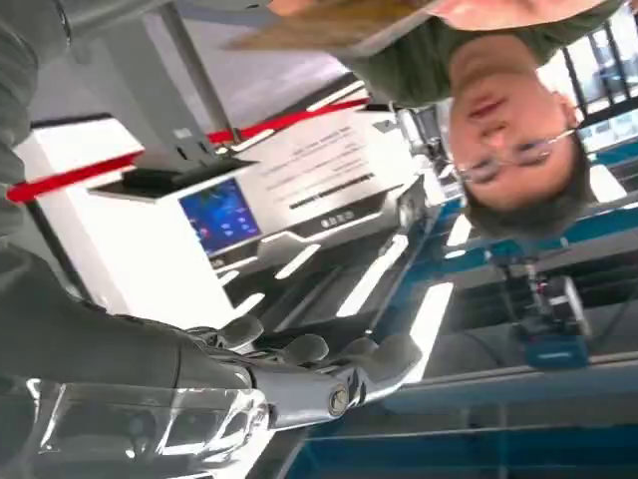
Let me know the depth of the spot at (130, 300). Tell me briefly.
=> Looking through the camera, the spot at (130, 300) is about 3.2 metres away.
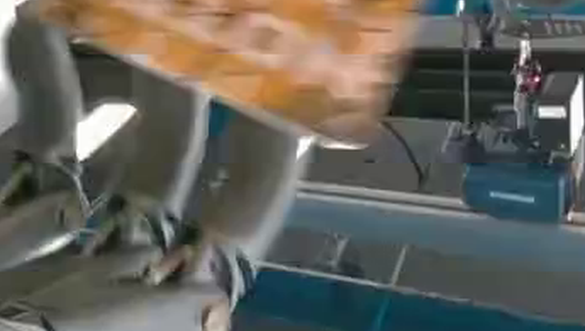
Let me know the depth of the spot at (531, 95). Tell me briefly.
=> Looking through the camera, the spot at (531, 95) is about 2.0 metres away.
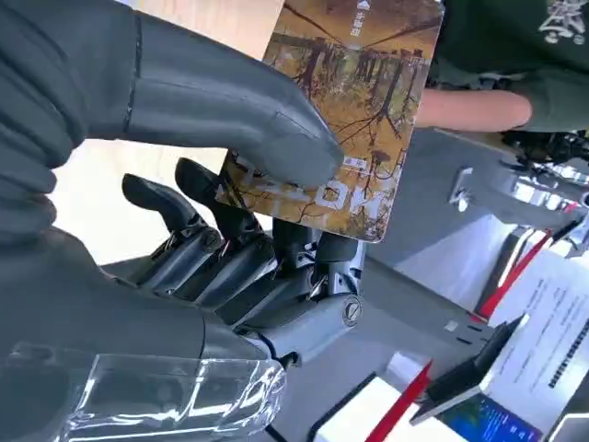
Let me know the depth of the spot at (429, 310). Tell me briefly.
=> Looking through the camera, the spot at (429, 310) is about 1.4 metres away.
